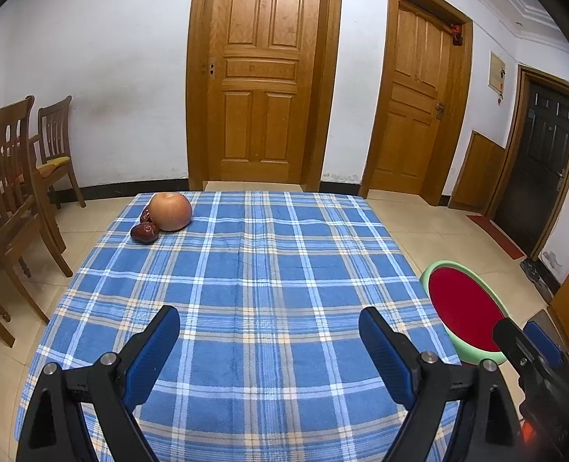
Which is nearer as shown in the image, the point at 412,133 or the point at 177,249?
the point at 177,249

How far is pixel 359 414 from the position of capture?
171mm

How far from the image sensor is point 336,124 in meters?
1.545

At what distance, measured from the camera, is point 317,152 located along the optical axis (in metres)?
1.660

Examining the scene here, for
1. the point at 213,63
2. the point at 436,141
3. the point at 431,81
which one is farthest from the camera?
the point at 436,141

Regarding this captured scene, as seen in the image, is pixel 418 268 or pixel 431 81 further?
pixel 431 81

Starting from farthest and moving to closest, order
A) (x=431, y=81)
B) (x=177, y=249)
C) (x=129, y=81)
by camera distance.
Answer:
(x=431, y=81) → (x=129, y=81) → (x=177, y=249)

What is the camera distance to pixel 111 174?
57.26 inches

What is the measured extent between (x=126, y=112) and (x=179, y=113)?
39.5 centimetres

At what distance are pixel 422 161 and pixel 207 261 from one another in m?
2.379

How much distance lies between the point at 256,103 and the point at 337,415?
1.830 m

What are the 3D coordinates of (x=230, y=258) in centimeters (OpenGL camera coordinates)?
(-7.8, -4.0, -34.2)

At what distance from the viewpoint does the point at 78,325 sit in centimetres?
19.8

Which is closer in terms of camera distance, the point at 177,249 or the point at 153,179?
the point at 177,249

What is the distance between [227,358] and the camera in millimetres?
214

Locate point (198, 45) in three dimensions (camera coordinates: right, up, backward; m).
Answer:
(-0.530, 1.209, -1.123)

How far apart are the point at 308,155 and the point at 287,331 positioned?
166.5 centimetres

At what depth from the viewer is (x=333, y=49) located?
122.5 centimetres

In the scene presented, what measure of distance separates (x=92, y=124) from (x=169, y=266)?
1.715 meters

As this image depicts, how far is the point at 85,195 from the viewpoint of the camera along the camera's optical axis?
1474 mm

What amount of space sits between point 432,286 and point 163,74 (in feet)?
5.606

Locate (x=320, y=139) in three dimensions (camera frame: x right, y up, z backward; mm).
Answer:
(258, 649, -1603)

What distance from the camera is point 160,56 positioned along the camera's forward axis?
3.512ft
